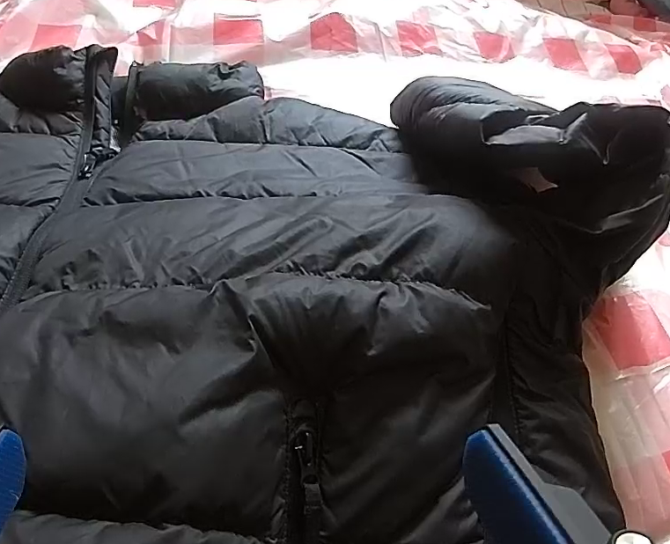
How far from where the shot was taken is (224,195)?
310 millimetres

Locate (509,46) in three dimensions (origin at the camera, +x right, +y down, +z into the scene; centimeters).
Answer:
(24.1, -29.4, 65.1)

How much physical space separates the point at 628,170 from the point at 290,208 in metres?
0.173

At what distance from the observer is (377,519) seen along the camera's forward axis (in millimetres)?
178

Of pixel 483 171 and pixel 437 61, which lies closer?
pixel 483 171

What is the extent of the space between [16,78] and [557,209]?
0.421m

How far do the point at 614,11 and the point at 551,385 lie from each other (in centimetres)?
103.2

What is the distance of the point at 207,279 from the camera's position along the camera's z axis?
0.715 ft

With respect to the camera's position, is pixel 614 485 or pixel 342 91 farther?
pixel 342 91

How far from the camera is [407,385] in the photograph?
7.84 inches

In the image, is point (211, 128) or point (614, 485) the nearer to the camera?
point (614, 485)

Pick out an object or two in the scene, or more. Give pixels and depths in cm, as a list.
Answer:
- black puffer jacket (155, 320): 18.4 cm

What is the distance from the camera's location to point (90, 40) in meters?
0.520

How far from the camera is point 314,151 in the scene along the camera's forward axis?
1.237 ft

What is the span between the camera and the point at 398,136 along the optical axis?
410 mm

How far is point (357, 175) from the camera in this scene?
0.357 meters

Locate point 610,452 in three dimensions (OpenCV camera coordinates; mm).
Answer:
(143, 88, 238)

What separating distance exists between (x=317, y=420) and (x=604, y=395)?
170mm
